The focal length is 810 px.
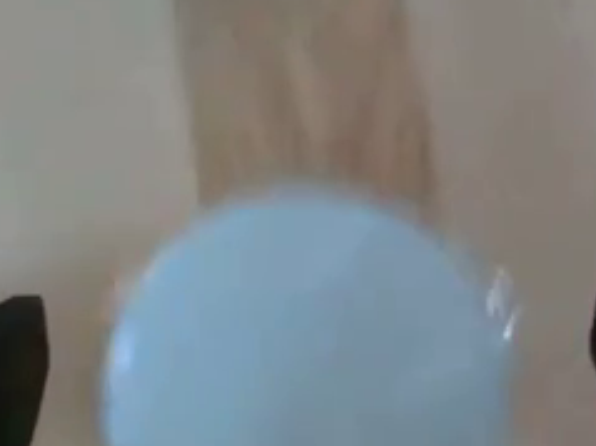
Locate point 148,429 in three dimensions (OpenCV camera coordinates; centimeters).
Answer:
(-1.9, 2.6, 10.3)

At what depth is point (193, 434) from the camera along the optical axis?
0.103 meters

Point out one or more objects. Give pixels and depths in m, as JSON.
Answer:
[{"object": "white-capped medicine bottle", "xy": [307, 392], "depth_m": 0.105}]

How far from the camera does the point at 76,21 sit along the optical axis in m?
0.151

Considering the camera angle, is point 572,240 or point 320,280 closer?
point 320,280

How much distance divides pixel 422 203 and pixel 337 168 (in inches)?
0.71

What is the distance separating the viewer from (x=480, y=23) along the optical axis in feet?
0.532

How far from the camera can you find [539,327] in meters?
0.162

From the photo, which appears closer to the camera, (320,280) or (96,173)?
(320,280)

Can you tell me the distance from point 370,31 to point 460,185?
0.115 feet

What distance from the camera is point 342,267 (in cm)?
10.5

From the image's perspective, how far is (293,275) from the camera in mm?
104

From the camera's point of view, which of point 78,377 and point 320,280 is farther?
point 78,377

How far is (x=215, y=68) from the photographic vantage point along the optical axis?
0.154 m

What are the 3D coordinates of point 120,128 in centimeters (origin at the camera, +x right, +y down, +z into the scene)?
(-3.4, -1.8, 15.2)

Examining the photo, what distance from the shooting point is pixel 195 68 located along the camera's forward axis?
154mm

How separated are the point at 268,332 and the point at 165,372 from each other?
14 millimetres

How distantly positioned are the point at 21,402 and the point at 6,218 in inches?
2.42
